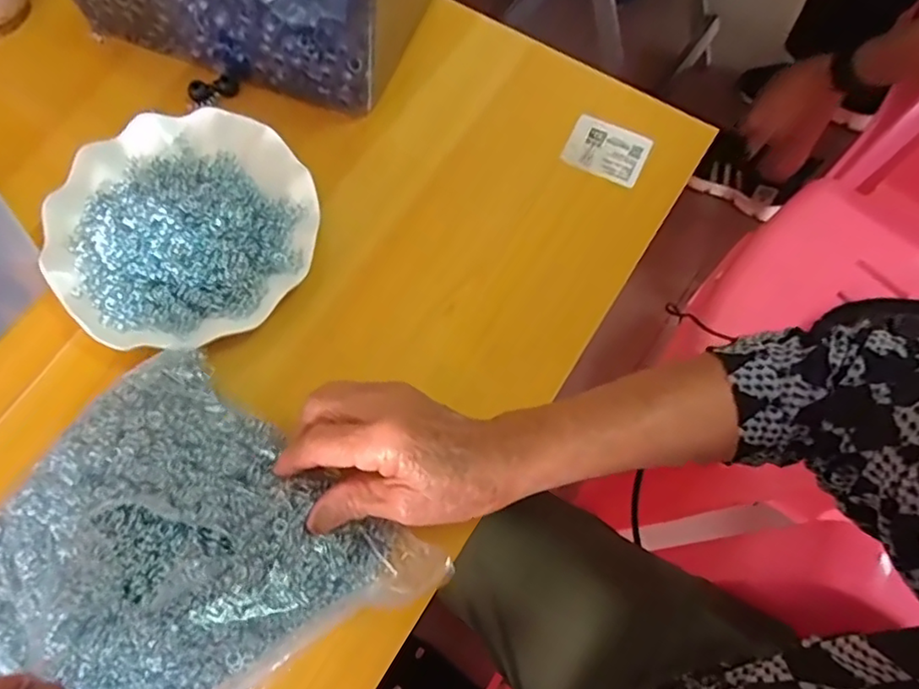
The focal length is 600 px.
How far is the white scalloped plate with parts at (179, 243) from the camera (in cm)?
40.3
